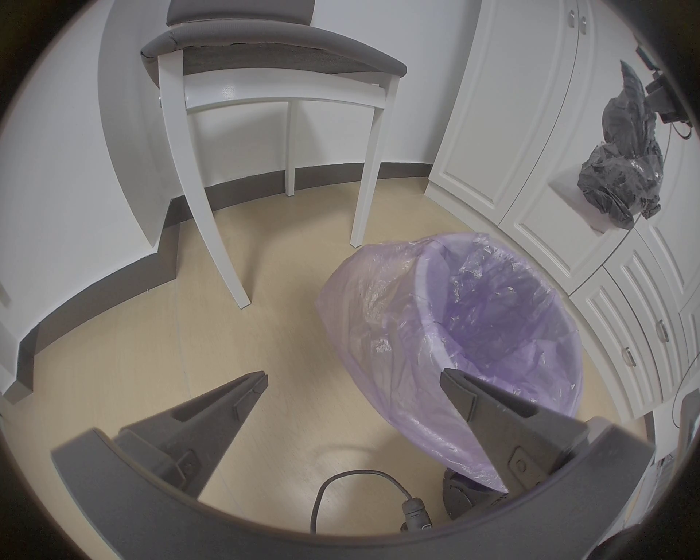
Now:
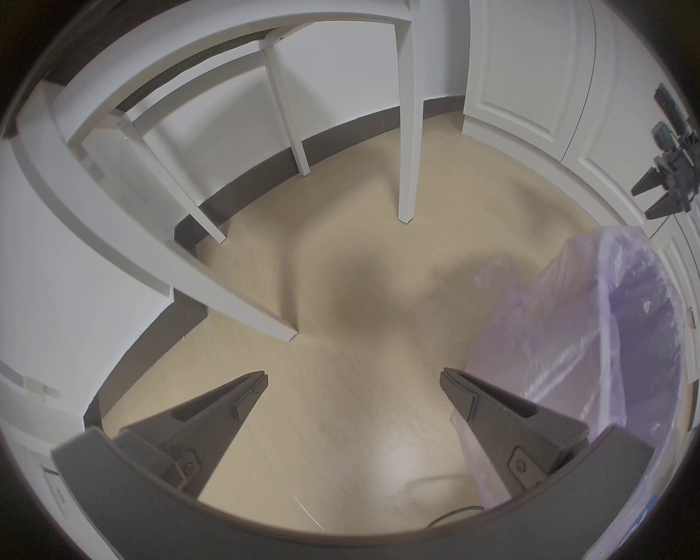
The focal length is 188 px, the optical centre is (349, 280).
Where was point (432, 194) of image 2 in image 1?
[382, 233]
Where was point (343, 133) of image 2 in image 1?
[328, 172]
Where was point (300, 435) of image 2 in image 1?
hidden
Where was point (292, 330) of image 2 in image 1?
[247, 301]
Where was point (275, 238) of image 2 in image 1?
[252, 235]
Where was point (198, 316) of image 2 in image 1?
[168, 276]
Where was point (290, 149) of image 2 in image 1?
[284, 171]
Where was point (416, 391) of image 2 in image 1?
[335, 363]
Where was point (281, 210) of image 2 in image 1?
[262, 216]
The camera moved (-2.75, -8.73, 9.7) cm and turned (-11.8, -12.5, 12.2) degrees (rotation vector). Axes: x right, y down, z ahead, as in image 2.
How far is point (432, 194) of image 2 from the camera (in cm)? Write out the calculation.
Match in image 1: (382, 233)
Lens distortion: too large to triangulate
Estimated depth ≈ 42.2 cm
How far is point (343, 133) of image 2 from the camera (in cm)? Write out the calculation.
Match in image 1: (328, 172)
Lens distortion: too large to triangulate
Estimated depth ≈ 54.3 cm
